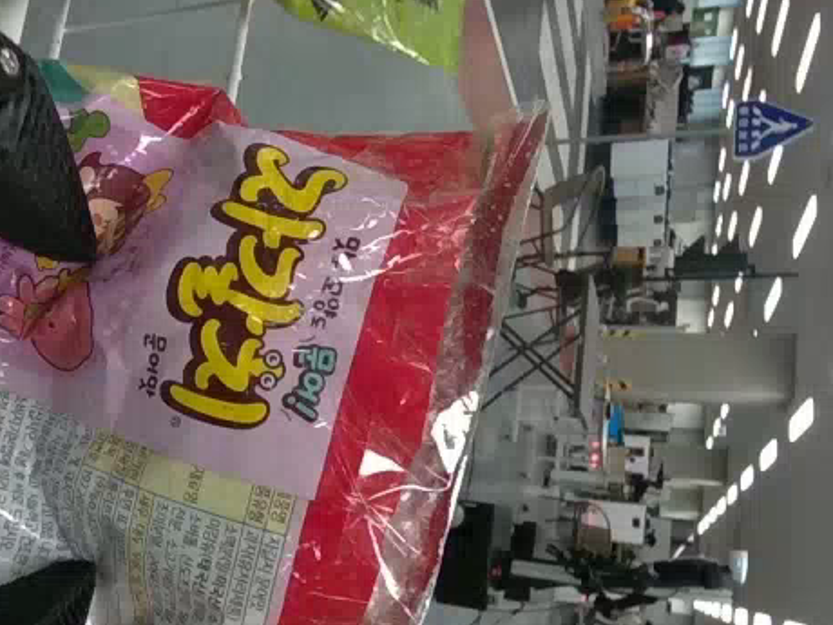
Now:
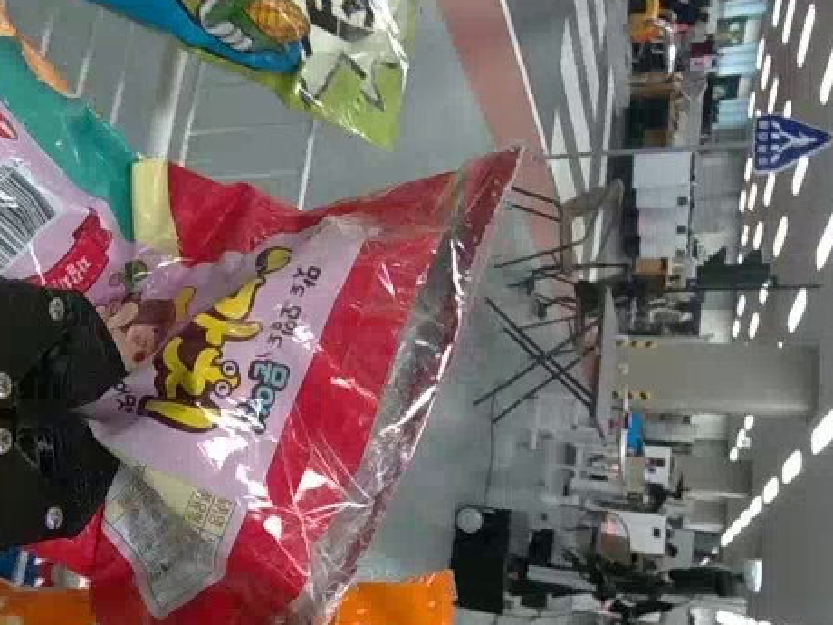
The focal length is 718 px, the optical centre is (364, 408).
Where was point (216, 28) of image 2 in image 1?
out of view
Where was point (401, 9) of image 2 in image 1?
out of view
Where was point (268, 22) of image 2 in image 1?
out of view
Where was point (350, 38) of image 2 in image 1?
out of view
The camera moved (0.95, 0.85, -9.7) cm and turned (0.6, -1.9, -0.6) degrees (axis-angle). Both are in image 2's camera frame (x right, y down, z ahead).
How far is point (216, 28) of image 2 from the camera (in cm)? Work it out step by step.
In image 1: out of view, so can't triangulate
Estimated depth ≈ 29.0 cm
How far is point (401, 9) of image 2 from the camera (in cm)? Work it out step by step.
In image 1: out of view, so can't triangulate
Estimated depth ≈ 33.3 cm
